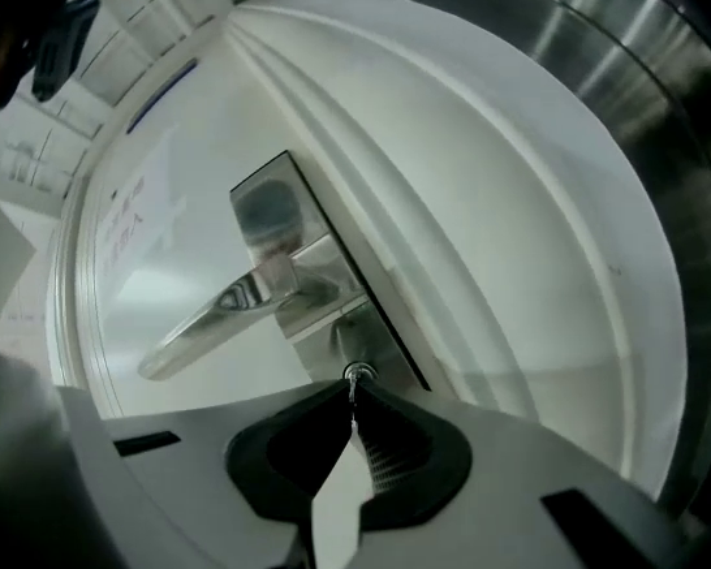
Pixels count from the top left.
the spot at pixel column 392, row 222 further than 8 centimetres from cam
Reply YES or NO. YES
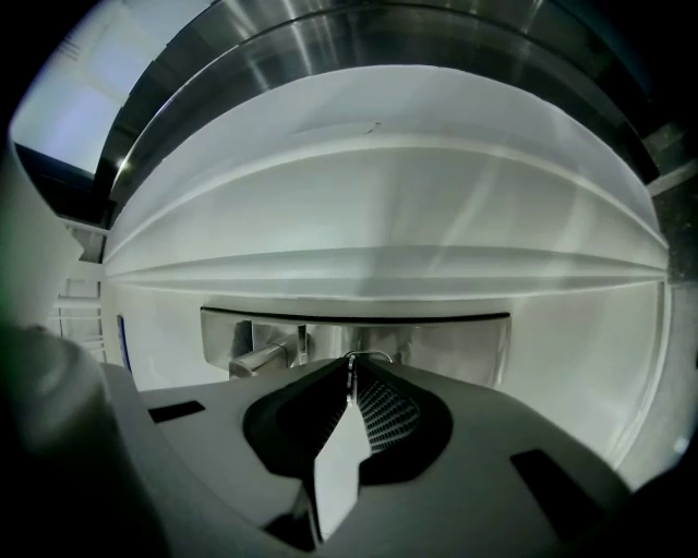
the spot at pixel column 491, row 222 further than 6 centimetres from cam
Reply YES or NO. YES
